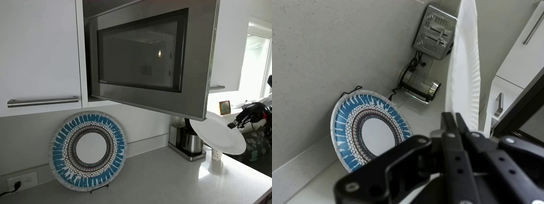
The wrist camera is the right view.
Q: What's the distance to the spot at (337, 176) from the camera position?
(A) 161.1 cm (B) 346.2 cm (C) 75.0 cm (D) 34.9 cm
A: (C) 75.0 cm
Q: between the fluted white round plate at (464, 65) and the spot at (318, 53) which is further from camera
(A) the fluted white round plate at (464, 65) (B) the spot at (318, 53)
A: (B) the spot at (318, 53)
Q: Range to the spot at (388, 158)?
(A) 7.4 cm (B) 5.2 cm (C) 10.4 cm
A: (C) 10.4 cm
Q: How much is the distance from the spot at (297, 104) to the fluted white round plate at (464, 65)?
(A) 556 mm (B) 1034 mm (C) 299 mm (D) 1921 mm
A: (A) 556 mm
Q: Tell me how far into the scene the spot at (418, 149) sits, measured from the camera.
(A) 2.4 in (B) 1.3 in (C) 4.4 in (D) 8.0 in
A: (C) 4.4 in
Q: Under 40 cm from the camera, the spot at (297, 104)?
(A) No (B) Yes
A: (A) No
